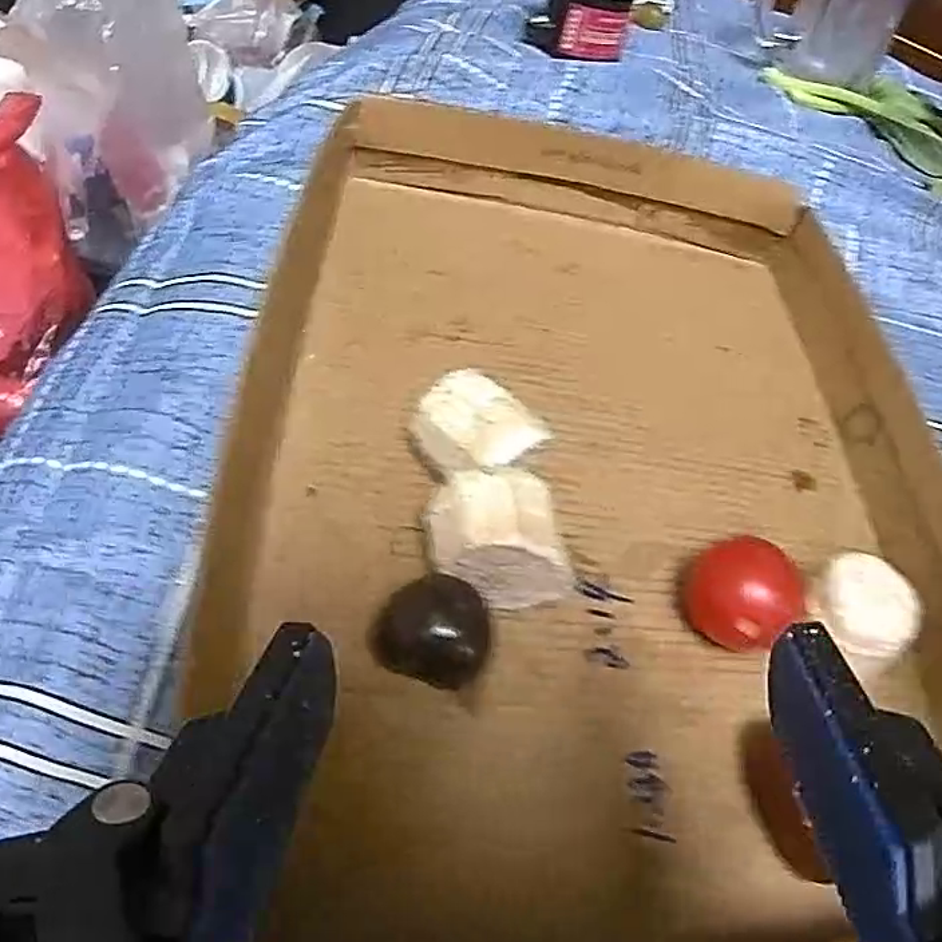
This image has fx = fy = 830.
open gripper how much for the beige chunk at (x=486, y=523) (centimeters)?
3.0 centimeters
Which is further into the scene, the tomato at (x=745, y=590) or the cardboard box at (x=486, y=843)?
The tomato
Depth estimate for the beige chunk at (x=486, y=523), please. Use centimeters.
18.6 centimeters
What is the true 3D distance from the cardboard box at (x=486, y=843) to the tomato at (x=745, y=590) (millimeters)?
88 millimeters
